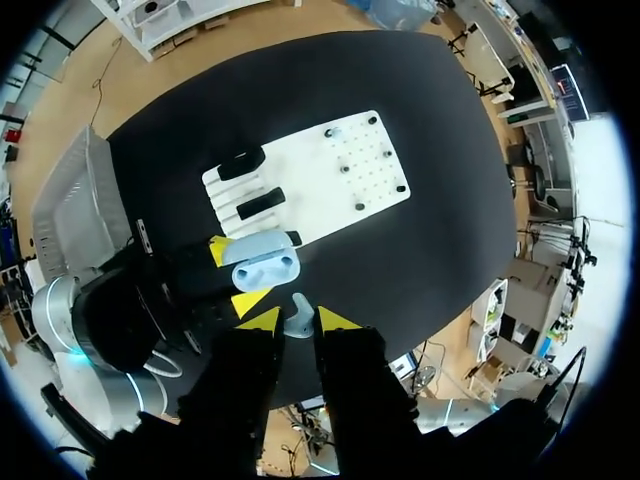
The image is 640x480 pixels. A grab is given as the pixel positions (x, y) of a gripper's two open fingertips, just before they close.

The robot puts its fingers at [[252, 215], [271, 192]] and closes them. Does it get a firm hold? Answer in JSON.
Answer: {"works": false, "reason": "too_narrow"}

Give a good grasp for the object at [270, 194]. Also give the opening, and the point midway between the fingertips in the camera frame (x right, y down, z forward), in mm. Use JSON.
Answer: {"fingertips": [[255, 190], [267, 217]], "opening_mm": 42, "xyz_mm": [-63, -40, 286]}

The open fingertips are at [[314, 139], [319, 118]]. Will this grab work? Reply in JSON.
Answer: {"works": false, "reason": "misses"}

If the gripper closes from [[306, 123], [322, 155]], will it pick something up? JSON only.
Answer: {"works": false, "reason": "misses"}

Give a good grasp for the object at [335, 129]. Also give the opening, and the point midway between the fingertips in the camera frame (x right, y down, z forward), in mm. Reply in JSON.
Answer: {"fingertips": [[328, 123], [336, 143]], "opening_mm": 33, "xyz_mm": [38, -149, 289]}

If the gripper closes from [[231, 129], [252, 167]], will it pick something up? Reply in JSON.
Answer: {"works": false, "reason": "finger_hits_object"}

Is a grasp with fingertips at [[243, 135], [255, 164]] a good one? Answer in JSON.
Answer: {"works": false, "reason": "finger_hits_object"}

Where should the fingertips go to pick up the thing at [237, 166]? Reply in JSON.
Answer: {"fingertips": [[238, 151], [248, 182]]}

